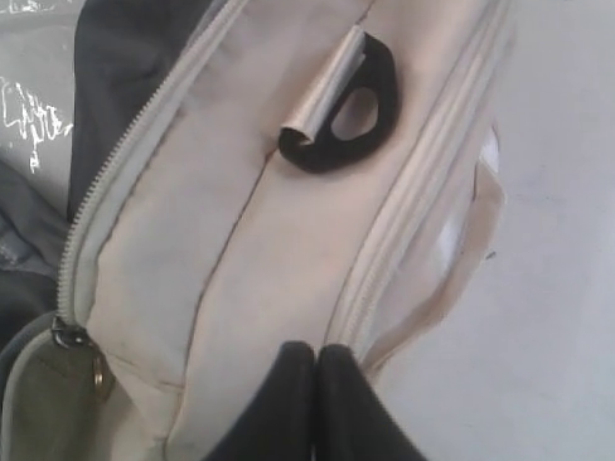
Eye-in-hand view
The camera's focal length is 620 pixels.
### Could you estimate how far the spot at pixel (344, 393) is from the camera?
0.095 meters

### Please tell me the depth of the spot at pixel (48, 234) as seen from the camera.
0.253 meters

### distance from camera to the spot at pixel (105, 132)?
0.238 meters

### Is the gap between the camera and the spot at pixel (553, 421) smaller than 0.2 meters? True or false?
false

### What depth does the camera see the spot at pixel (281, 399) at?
0.093 meters

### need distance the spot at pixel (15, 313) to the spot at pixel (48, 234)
0.055 meters

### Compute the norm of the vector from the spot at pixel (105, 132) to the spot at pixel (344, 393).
0.176 meters

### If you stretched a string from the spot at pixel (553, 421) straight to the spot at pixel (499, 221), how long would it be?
0.117 meters

